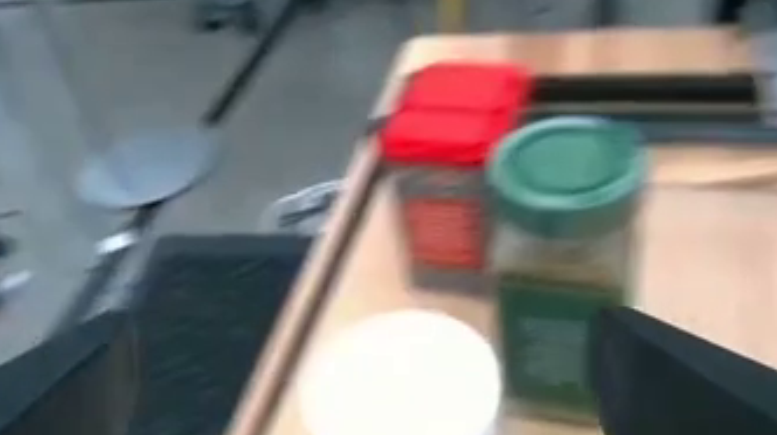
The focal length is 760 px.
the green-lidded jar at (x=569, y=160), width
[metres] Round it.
0.04 m
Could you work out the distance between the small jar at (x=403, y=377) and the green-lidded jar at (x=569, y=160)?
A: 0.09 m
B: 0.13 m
A
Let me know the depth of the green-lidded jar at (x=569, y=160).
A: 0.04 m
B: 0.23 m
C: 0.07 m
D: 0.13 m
B
